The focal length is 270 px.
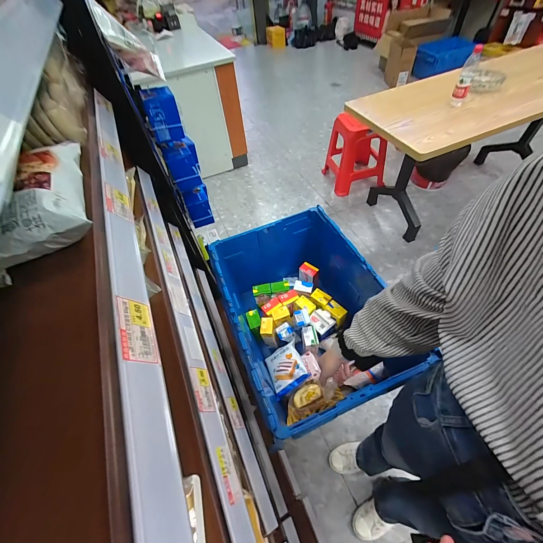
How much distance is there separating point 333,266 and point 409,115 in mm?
872

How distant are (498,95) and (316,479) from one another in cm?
190.6

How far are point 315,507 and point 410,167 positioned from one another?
163.2 cm

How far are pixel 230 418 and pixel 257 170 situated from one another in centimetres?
213.7

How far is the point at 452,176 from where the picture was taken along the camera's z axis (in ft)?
6.19

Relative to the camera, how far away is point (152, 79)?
707 millimetres

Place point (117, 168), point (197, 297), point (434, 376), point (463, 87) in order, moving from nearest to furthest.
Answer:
1. point (434, 376)
2. point (117, 168)
3. point (197, 297)
4. point (463, 87)

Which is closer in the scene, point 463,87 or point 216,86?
point 463,87

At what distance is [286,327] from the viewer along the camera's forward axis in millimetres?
863

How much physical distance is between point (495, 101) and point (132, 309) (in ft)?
5.79

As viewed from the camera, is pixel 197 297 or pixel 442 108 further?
pixel 442 108

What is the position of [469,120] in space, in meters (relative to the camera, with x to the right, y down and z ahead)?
(0.875, -0.665, 1.174)

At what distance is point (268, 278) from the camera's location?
1.07 meters

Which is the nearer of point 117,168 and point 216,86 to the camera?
point 117,168

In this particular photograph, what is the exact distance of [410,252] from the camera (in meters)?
1.65

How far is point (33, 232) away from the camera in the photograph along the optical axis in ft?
0.87

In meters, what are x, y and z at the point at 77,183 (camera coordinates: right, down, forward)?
(-0.249, -0.113, 0.341)

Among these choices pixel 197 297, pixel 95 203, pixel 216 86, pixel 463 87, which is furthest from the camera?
pixel 216 86

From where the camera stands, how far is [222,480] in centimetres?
33.0

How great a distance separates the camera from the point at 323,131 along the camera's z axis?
2.53 metres

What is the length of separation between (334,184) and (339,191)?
82mm

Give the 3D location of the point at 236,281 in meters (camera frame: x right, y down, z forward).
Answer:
(-0.134, 0.038, 1.004)

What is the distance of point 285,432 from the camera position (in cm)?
53.7
